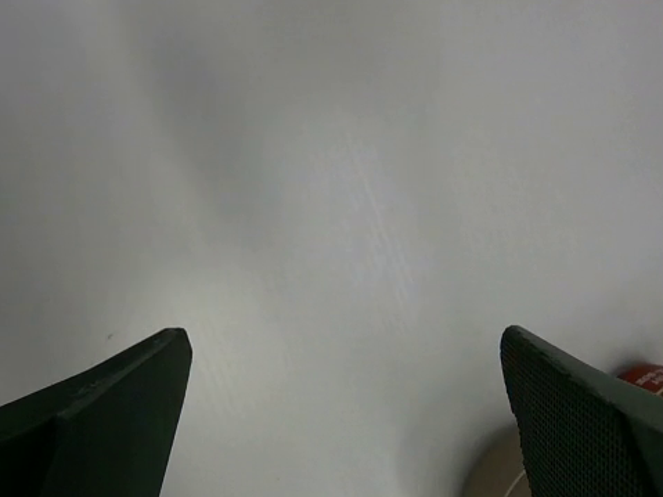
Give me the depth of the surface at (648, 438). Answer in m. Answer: Looks like 0.074 m.
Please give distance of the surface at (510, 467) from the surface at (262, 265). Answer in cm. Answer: Around 21.2 cm.
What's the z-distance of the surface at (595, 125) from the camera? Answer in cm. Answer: The surface at (595, 125) sits about 37.5 cm away.
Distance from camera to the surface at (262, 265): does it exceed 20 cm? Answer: yes
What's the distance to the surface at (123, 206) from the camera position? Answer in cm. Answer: It's about 26.4 cm away.
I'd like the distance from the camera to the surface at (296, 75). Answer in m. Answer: The camera is 0.289 m from the surface at (296, 75).
